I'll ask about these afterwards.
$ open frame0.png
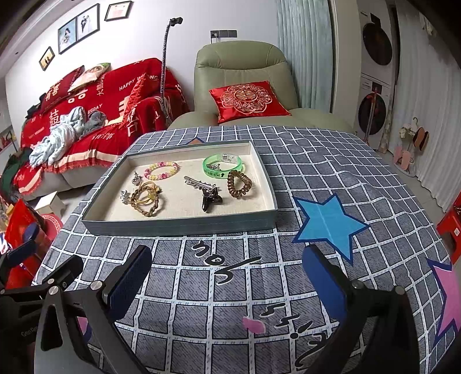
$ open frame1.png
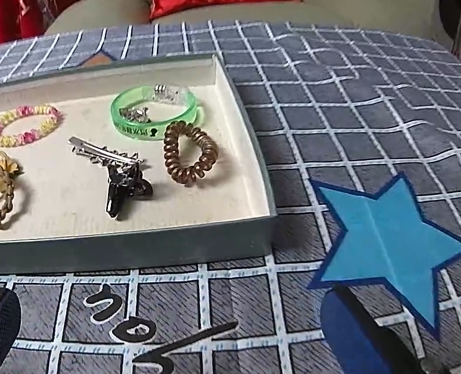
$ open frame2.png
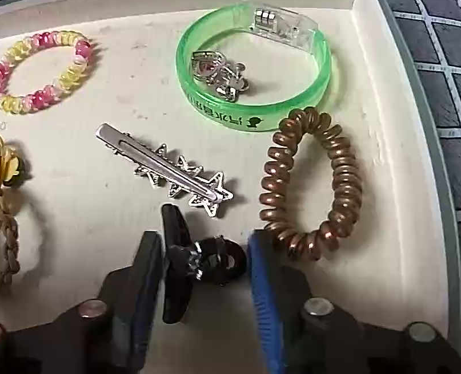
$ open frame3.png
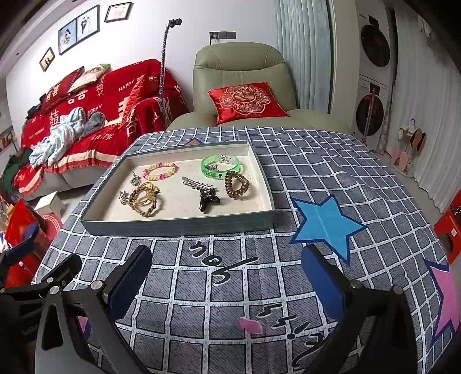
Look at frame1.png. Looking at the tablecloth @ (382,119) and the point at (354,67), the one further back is the point at (354,67).
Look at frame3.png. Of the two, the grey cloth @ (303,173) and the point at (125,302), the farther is the grey cloth @ (303,173).
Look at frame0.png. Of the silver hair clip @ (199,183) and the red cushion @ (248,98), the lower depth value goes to the silver hair clip.
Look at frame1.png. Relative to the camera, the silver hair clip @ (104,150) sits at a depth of 25.3 cm.
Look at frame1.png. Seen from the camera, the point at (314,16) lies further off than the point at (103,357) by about 63.5 cm.
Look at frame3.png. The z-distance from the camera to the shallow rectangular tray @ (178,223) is 20.7 cm.
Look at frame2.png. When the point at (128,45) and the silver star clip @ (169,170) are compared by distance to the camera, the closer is the silver star clip @ (169,170).
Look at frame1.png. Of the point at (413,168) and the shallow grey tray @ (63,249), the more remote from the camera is the point at (413,168).
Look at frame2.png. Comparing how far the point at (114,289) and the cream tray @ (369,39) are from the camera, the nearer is the point at (114,289).
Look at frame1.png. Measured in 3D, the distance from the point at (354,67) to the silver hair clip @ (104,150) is 30.6 cm.
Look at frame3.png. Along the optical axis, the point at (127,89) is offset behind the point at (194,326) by 106.3 cm.
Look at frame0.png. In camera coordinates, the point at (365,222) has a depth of 21.7 cm.
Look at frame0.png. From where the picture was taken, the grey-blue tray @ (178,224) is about 20.7 cm away.
